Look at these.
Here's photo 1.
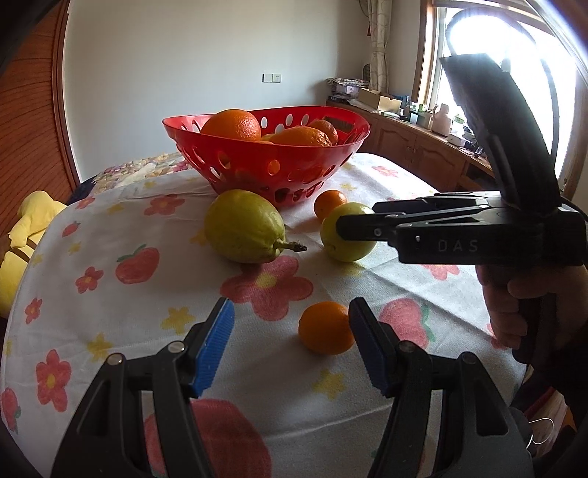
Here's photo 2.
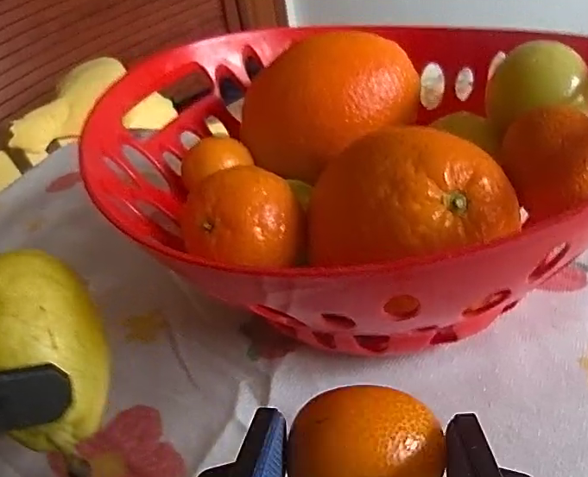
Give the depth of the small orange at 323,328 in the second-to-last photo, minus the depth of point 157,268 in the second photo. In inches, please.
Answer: -6.8 inches.
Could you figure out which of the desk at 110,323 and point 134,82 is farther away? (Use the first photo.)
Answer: Point 134,82.
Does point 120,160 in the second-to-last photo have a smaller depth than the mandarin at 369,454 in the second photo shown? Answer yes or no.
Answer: No.
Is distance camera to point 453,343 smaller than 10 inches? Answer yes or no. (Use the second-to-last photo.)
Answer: Yes.
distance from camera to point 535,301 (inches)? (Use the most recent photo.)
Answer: 8.5 inches.
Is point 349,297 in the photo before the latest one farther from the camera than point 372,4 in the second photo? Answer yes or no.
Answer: No.
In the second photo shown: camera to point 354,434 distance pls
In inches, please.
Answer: 4.1 inches.
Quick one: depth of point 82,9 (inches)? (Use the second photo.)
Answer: 35.6 inches.
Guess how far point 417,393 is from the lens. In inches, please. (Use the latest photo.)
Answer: 7.6 inches.
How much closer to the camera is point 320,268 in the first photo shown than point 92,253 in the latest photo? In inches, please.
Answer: 5.2 inches.
